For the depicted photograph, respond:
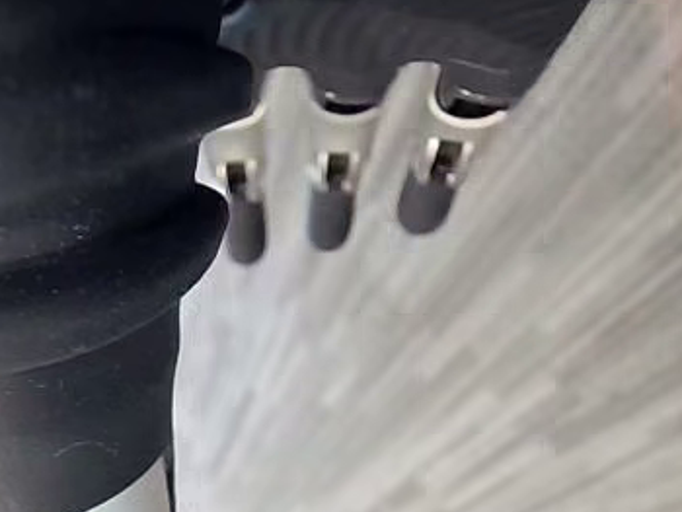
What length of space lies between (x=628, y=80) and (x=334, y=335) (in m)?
0.667

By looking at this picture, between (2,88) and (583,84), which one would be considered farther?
(583,84)

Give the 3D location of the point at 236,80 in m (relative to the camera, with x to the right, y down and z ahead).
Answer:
(-0.014, -0.022, 0.076)

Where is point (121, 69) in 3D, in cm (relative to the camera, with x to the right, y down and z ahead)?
(-2.7, -2.3, 7.2)

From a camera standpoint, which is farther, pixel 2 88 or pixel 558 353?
pixel 558 353

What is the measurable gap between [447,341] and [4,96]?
2.839 feet

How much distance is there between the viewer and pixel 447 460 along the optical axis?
39.53 inches

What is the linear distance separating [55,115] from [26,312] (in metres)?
0.029

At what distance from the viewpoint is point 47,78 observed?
0.069m

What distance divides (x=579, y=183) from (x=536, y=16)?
0.614 meters

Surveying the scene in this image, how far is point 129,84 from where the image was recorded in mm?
73

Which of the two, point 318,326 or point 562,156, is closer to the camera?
point 562,156

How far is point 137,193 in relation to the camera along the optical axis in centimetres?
10.4

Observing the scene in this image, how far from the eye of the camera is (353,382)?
1126mm

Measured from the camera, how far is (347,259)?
100.3 centimetres

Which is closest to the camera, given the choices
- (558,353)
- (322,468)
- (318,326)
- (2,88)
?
(2,88)

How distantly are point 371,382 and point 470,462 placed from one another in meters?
0.221

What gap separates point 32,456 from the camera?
0.129m

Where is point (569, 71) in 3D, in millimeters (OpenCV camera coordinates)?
(223, -182, 629)

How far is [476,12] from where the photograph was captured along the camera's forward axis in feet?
0.302

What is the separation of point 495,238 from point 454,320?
0.510ft

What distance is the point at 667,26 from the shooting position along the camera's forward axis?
1.826ft

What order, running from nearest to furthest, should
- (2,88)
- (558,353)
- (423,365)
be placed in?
(2,88)
(558,353)
(423,365)
